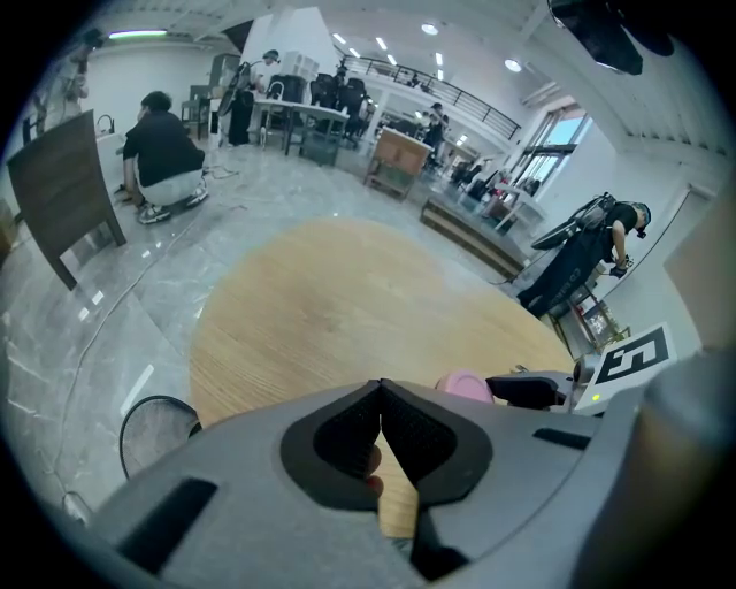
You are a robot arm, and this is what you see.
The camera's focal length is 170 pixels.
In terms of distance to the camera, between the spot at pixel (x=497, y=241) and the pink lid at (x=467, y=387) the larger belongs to the spot at pixel (x=497, y=241).
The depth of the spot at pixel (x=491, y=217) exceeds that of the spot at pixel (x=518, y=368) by 2.842 m.
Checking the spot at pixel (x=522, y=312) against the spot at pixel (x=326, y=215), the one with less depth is the spot at pixel (x=522, y=312).
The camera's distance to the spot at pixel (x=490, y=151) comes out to 3.558 m.
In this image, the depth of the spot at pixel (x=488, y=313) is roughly 0.323 m.
